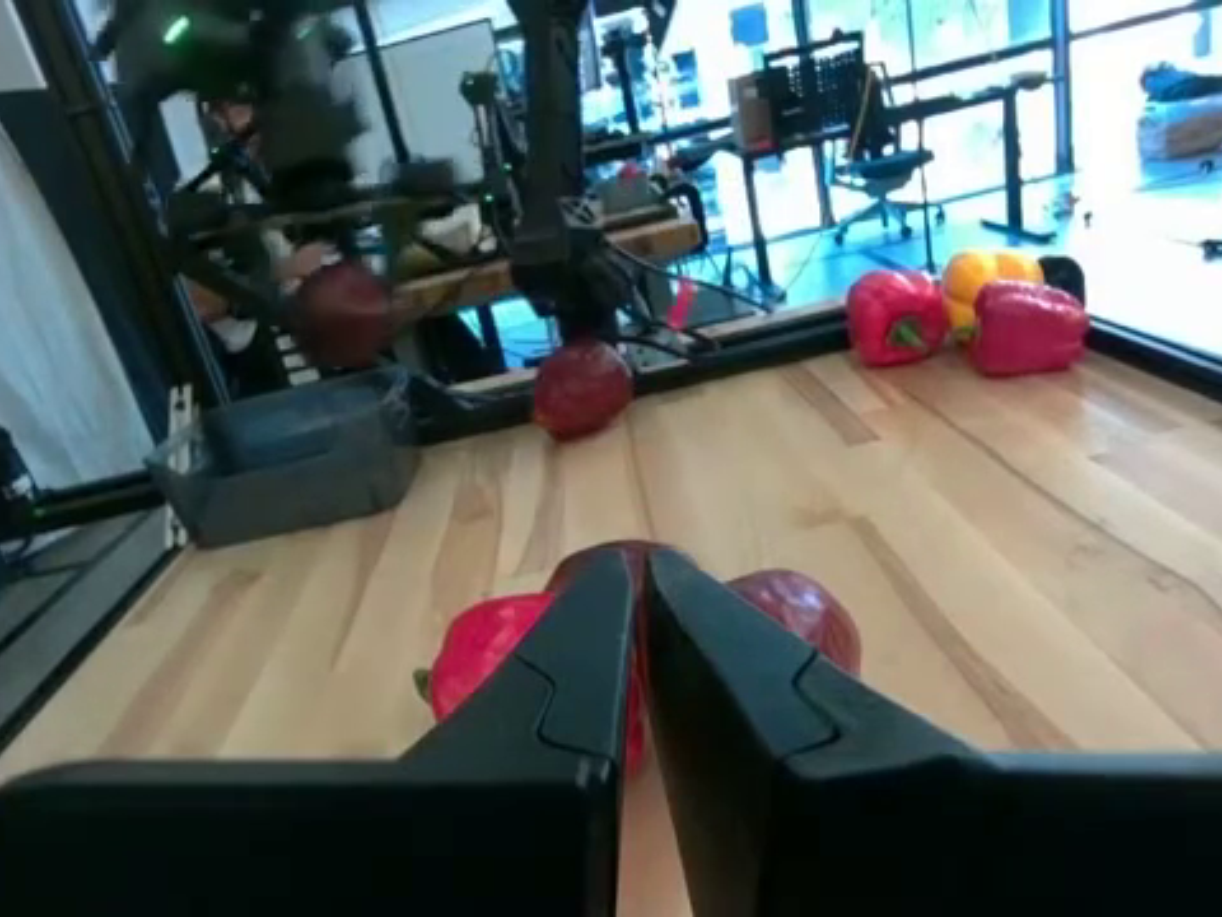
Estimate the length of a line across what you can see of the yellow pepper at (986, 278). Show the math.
True size ≈ 7.1 cm
Endpoints: (946, 310), (1018, 253)
Size in the image = √((1018 - 946)² + (310 - 253)²) = 92 px
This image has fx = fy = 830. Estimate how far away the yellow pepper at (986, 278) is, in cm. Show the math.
Distance = focal length · true size / size in the image = 830 · 7.1 / 92 = 64.1 cm
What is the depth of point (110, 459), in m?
3.037
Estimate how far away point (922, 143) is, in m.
3.859
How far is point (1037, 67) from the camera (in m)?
3.865
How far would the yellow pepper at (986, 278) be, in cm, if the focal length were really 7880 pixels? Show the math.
Distance = focal length · true size / size in the image = 7880 · 7.1 / 92 = 608.1 cm
